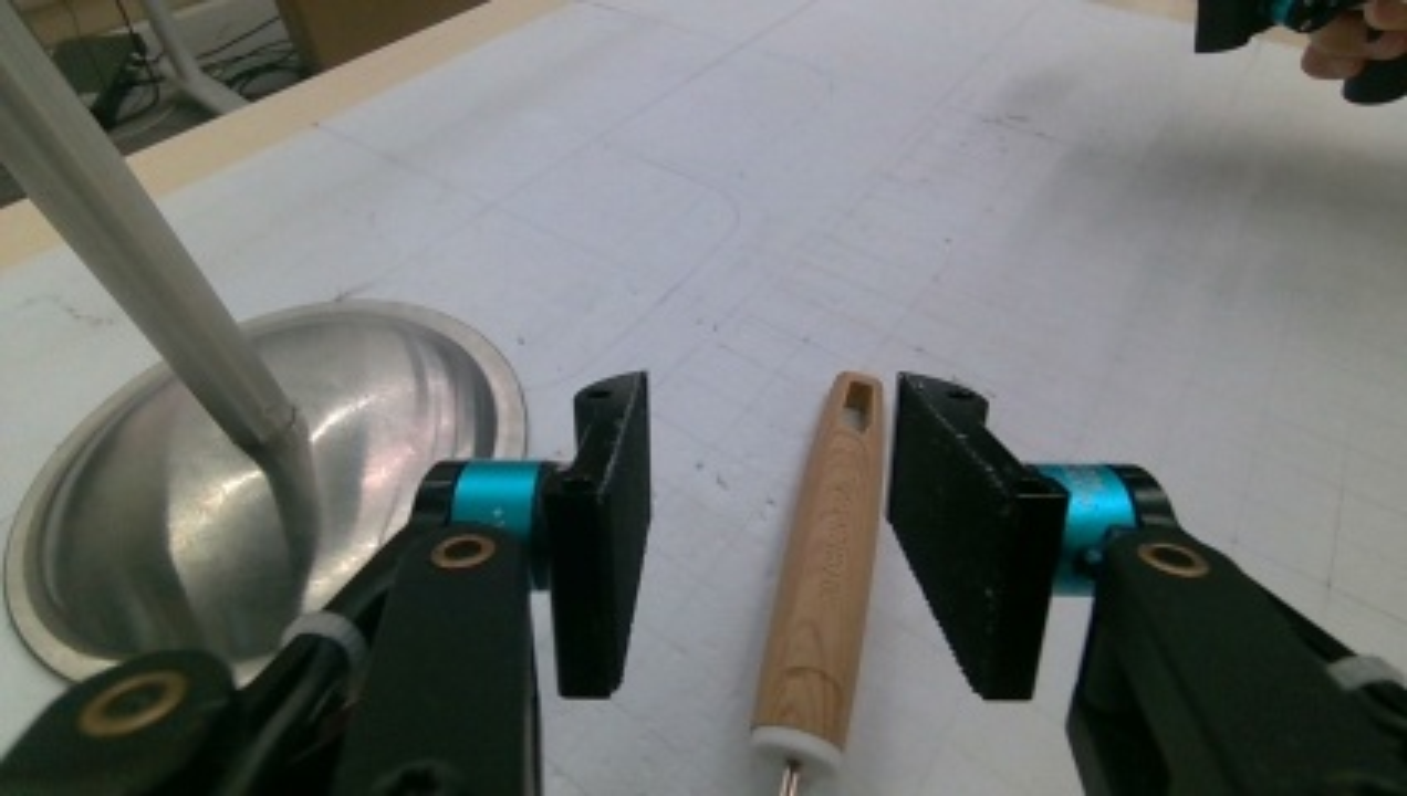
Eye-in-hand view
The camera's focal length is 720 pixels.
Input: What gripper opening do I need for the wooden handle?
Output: About 2.2 centimetres
